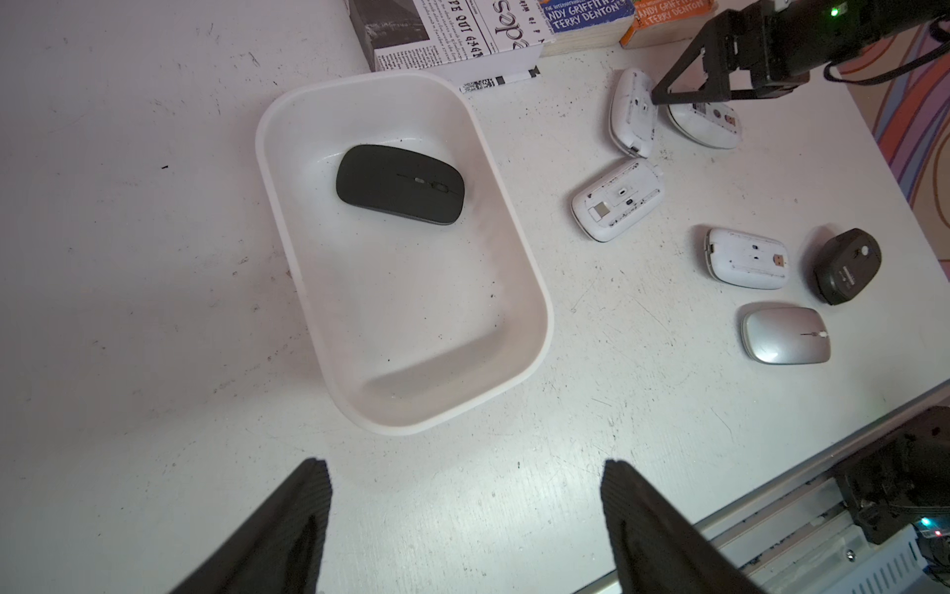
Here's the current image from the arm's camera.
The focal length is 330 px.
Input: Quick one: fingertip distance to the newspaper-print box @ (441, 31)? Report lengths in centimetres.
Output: 35.7 cm.
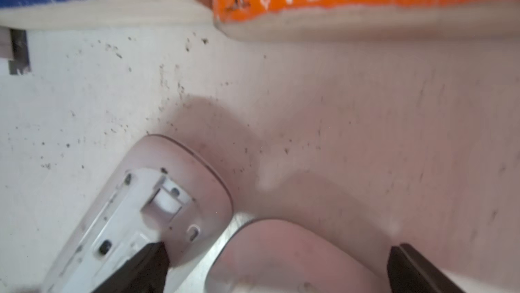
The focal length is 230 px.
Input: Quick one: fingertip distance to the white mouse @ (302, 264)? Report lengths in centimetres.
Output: 1.0 cm.
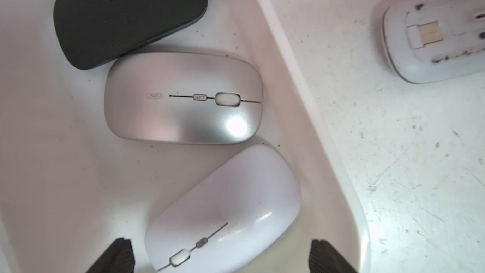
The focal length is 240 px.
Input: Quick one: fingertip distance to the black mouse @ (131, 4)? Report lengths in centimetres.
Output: 15.3 cm.
